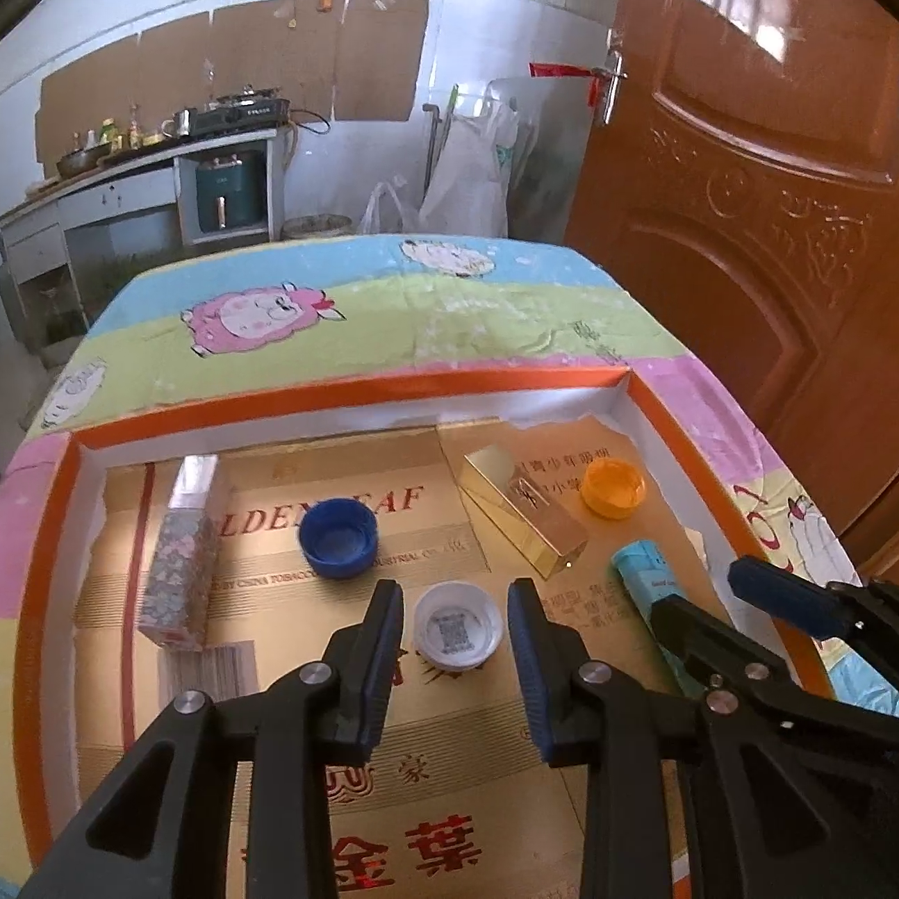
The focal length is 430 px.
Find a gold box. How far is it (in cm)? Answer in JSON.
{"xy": [541, 530], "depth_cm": 15.7}
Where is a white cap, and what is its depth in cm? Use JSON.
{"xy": [460, 627], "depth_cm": 14.4}
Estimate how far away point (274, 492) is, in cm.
17.5
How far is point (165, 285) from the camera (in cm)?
31.3
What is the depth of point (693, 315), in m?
0.579
